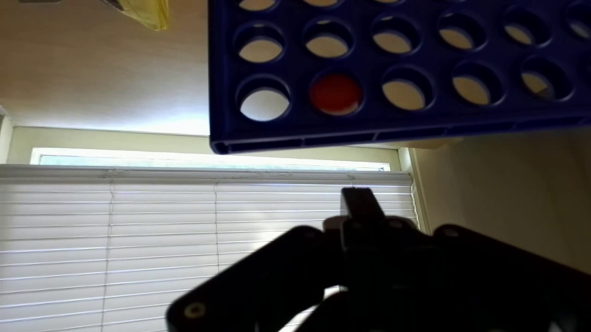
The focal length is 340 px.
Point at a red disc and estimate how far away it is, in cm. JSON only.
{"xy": [336, 94], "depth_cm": 16.0}
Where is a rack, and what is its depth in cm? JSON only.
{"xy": [296, 124], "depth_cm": 15.3}
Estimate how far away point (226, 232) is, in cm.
70.3
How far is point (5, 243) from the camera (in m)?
0.572
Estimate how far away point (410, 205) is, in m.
0.821
